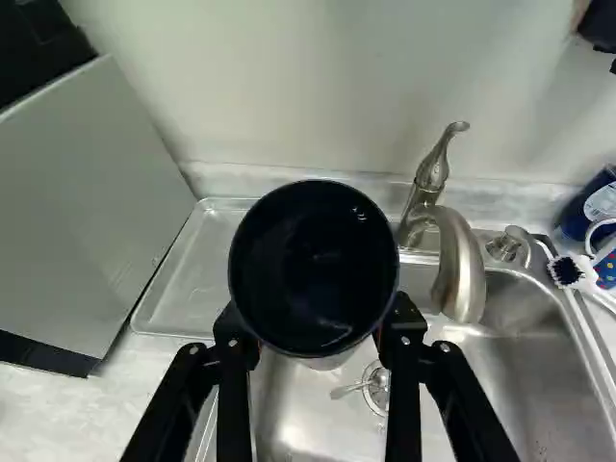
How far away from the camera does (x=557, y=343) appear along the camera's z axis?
0.40 metres

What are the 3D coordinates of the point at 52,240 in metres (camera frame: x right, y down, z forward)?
(-0.318, 0.000, 0.268)

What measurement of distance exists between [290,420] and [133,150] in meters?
0.57

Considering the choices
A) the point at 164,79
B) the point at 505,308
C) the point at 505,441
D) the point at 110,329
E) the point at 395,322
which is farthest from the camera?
the point at 505,308

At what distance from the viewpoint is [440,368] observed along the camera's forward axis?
0.368 feet

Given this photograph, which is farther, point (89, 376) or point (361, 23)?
point (89, 376)

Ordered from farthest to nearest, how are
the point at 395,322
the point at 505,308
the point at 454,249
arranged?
the point at 505,308
the point at 454,249
the point at 395,322

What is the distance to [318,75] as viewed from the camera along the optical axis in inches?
14.40

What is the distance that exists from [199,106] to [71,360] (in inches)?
17.53

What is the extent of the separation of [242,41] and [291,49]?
2.95 inches

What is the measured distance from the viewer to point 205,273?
45.8cm

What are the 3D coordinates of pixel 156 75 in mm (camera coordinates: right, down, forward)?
(-282, -288, 395)

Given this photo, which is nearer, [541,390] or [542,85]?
[542,85]

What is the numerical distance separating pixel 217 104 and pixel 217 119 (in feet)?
0.10

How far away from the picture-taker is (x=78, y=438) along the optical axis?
31.1 cm

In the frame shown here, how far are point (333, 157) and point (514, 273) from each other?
1.392 feet

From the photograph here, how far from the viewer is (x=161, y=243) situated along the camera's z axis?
443mm

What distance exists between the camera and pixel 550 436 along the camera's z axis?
37.4cm

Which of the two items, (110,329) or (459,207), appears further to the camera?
(459,207)

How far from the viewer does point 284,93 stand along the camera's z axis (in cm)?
39.4

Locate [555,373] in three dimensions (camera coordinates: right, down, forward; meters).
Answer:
(0.418, 0.235, 0.393)

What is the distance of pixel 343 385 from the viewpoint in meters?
0.52

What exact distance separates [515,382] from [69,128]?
2.782 feet
